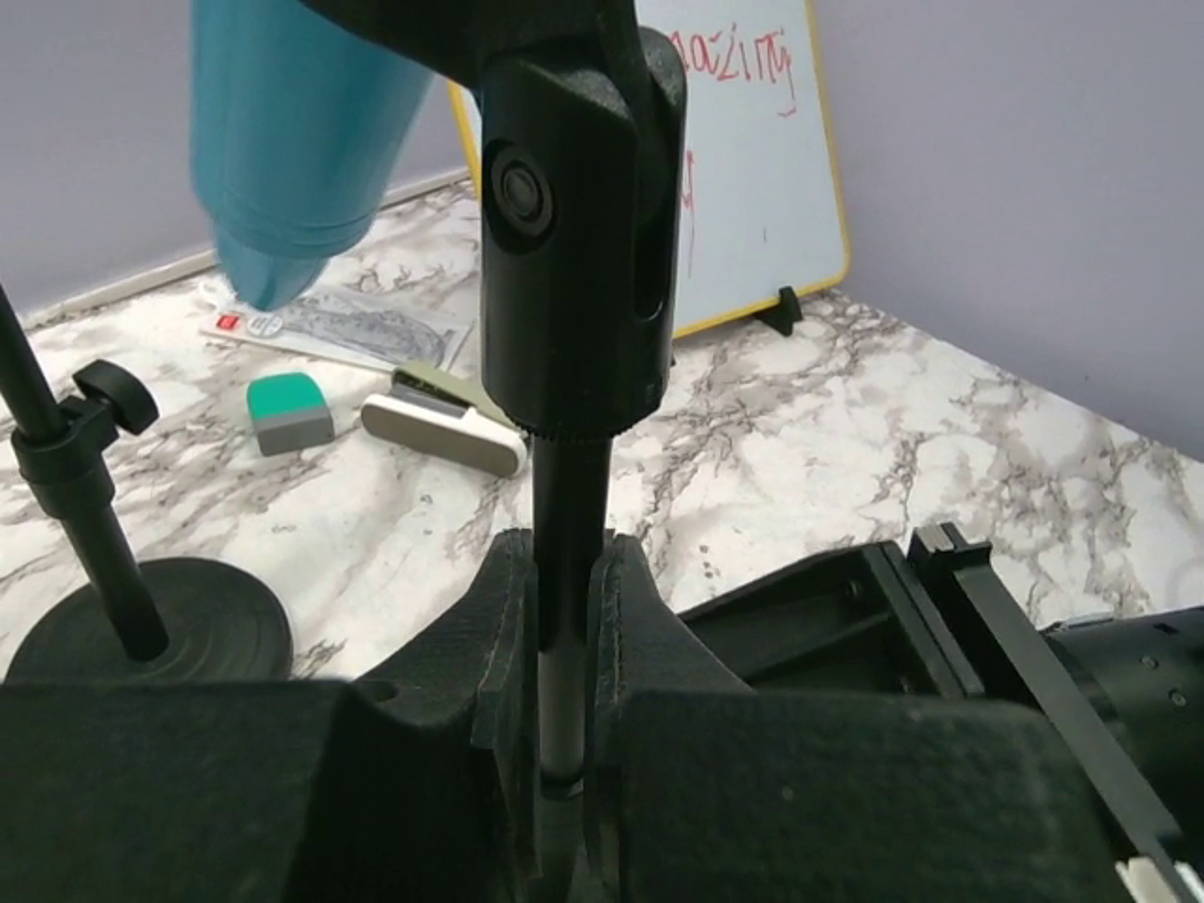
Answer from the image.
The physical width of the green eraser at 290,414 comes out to 4.2 centimeters.
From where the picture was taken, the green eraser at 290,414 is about 43.5 centimeters away.
